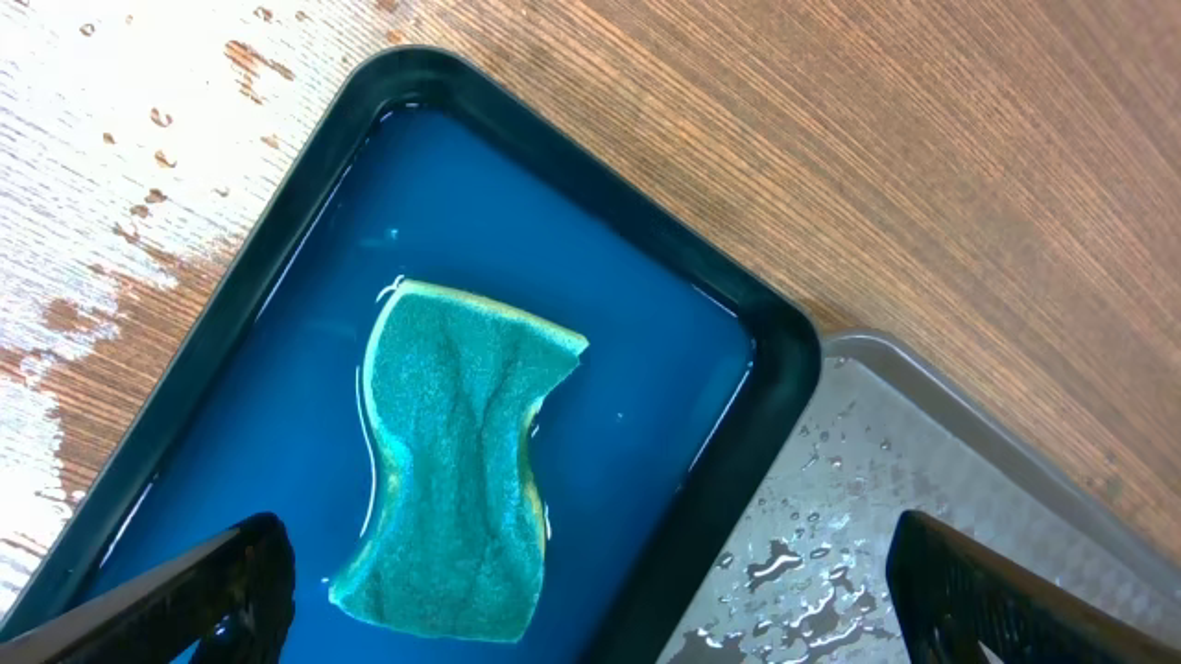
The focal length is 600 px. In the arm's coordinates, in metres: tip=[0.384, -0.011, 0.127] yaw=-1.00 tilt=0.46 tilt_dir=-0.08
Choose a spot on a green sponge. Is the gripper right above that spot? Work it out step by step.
Green sponge: at (465, 366)
Going straight down, the gripper lands at: (494, 406)
Error right in the image ≈ -0.009 m
Error up in the image ≈ 0.014 m
Image right, in the arm's axes = (cos(yaw), sin(yaw)) = (cos(-1.00), sin(-1.00)) = (0.540, -0.841)
Image up, in the arm's axes = (-sin(yaw), cos(yaw)) = (0.841, 0.540)
Move = error right × image right + error up × image up = -0.009 × (0.540, -0.841) + 0.014 × (0.841, 0.540) = (0.007, 0.015) m
Target = tip + move = (0.384, -0.011) + (0.007, 0.015) = (0.391, 0.004) m
Length of the move = √(0.007² + 0.015²) = 0.017 m
Lined up (within 0.02 m)? 0.017 < 0.02, so yes
